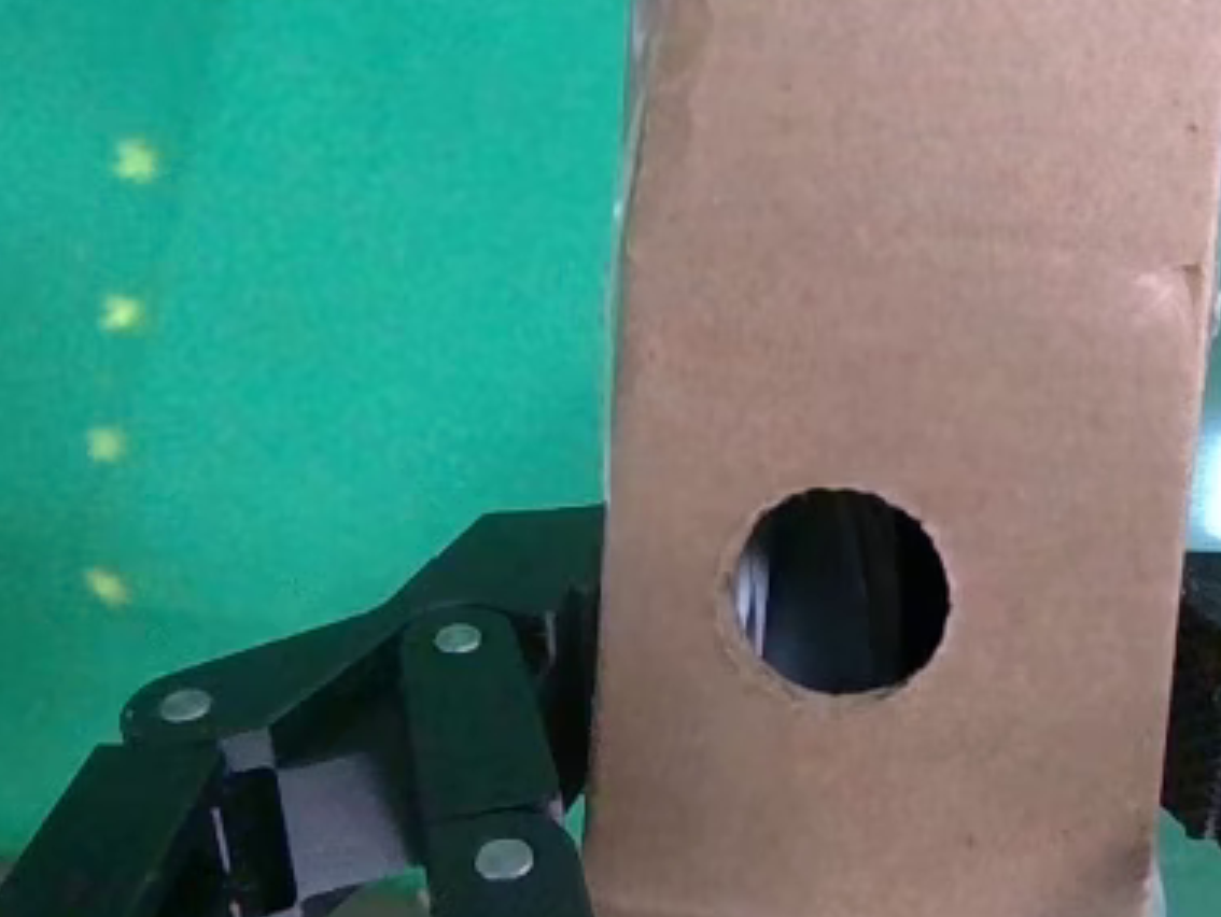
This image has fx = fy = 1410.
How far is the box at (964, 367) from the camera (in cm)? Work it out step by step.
Real size ~ 4.8 cm
Opposite edges: (622, 339), (1198, 387)
Size in pixels = sqrt((1198 - 622)**2 + (387 - 339)**2) = 578 px
Depth = focal length * real size / size in pixels = 1410 * 4.8 / 578 = 11.7 cm
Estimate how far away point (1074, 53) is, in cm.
11.4
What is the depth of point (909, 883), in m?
0.120
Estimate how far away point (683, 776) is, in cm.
12.1
